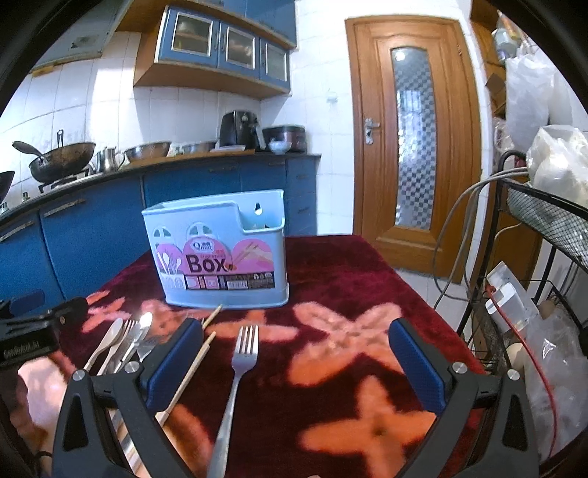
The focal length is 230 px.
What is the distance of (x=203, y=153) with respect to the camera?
30.21 inches

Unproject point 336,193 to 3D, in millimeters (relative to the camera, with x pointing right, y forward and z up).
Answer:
(304, 1595, 457)

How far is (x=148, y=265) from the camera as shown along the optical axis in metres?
0.426

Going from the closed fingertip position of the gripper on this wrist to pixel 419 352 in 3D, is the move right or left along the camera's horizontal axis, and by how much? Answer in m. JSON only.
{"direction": "right", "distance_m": 0.049}

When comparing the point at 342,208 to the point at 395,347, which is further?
the point at 342,208

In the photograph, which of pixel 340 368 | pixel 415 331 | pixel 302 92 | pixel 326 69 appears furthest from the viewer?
pixel 302 92

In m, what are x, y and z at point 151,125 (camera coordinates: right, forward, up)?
(-0.809, 0.925, 0.730)

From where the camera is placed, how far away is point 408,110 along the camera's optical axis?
109.7cm

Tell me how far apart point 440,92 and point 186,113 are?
162.0cm

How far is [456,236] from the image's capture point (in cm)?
121.0

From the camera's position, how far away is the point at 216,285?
11.05 inches

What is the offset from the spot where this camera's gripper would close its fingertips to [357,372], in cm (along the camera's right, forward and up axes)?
(5.5, 4.6, -6.7)

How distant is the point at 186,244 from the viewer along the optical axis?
0.841 ft

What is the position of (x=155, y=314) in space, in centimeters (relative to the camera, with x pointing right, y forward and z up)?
(-19.3, 26.3, -8.1)

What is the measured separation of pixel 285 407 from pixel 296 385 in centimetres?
2.5

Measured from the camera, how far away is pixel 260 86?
123.8cm

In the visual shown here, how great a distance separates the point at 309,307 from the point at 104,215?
0.668 m

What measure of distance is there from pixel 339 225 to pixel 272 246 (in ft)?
4.828

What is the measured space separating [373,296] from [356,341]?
0.331 feet

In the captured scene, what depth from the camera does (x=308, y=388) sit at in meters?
0.164

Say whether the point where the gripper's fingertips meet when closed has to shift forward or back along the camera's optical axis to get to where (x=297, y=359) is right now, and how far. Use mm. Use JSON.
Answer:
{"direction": "forward", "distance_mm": 69}

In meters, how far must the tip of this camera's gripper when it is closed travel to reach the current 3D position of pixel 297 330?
0.121

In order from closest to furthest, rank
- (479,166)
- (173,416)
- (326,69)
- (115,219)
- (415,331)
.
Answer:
(415,331)
(173,416)
(115,219)
(479,166)
(326,69)

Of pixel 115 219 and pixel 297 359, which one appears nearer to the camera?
pixel 297 359

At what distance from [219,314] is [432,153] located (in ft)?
4.884

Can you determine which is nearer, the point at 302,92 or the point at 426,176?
the point at 426,176

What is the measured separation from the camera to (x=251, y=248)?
262 mm
